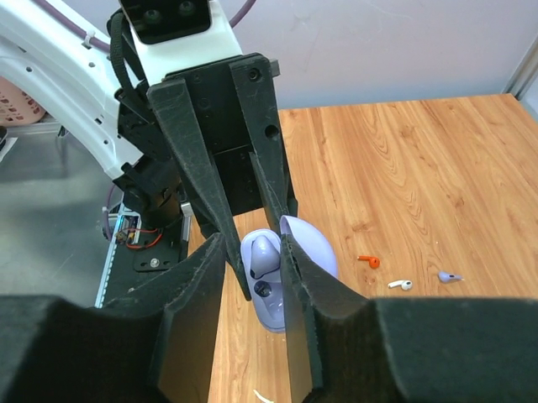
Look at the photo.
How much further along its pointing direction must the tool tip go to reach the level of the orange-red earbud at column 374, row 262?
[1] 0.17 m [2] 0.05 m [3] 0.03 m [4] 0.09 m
1
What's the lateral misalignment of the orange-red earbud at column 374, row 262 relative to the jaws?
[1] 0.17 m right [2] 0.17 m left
1
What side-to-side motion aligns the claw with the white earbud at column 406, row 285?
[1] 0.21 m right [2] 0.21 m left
1
